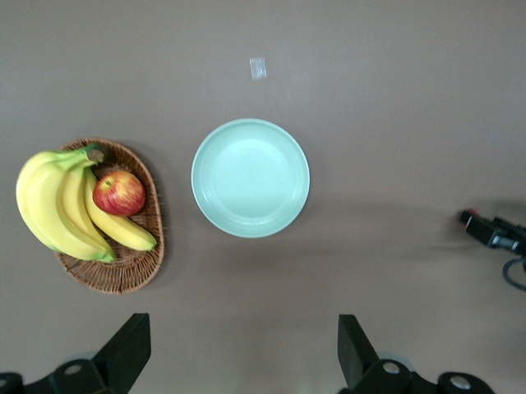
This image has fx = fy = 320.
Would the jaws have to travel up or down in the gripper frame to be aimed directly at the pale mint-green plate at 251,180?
up
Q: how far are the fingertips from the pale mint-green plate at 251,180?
398 millimetres
